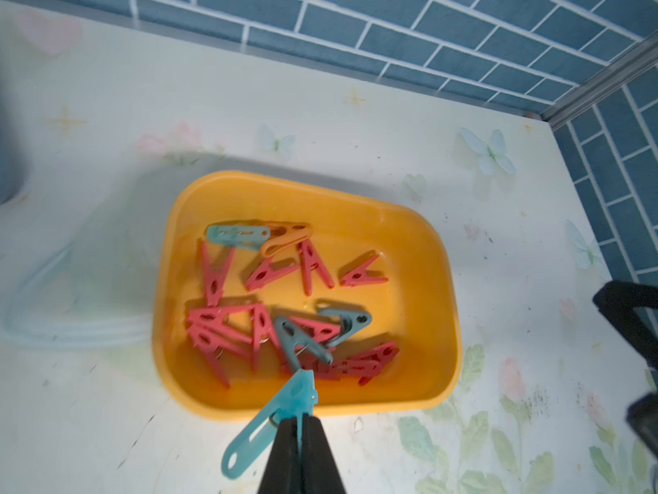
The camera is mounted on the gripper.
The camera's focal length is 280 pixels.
The segment joining the storage box located at (x=297, y=202) and the counter located at (x=340, y=129) has a length of 0.158 m.
The segment joining pixel (x=366, y=422) and pixel (x=63, y=38) has a length of 0.446 m.
The segment joining pixel (x=106, y=269) and pixel (x=571, y=285) has a length of 0.626 m.
